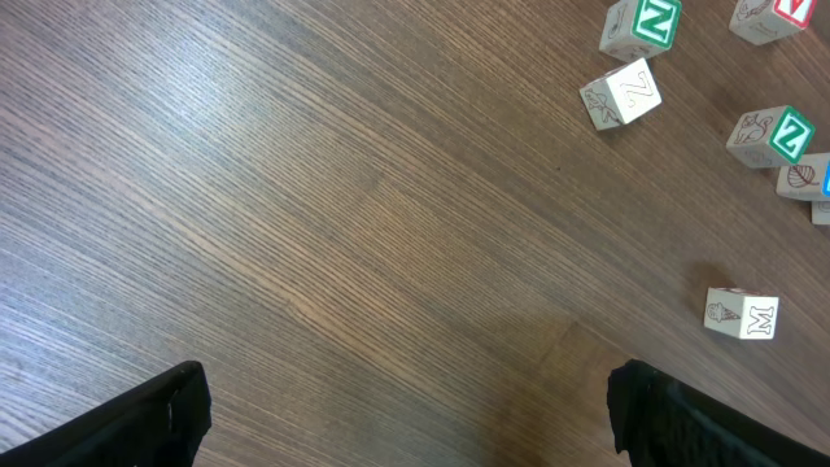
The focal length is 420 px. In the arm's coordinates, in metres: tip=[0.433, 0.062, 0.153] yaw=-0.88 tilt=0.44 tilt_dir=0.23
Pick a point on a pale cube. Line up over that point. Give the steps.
Pale cube: pixel (742, 310)
Spot straight below the gripper: (358, 272)
Gap right in the image ≈ 0.257 m
Gap up in the image ≈ -0.028 m
Image right, in the arm's axes = (cos(yaw), sin(yaw)) = (cos(-0.88), sin(-0.88)) = (0.637, -0.771)
Image up, in the arm's axes = (-sin(yaw), cos(yaw)) = (0.771, 0.637)
Move = gap right * image right + gap up * image up = 0.257 * (0.637, -0.771) + (-0.028) * (0.771, 0.637) = (0.142, -0.216) m
Goal = tip + move = (0.433, 0.062) + (0.142, -0.216) = (0.575, -0.154) m
Distance to move = sqrt(0.142^2 + (-0.216)^2) = 0.258 m
Lined up before moving (within 0.02 m)? 0.258 >= 0.02, so no
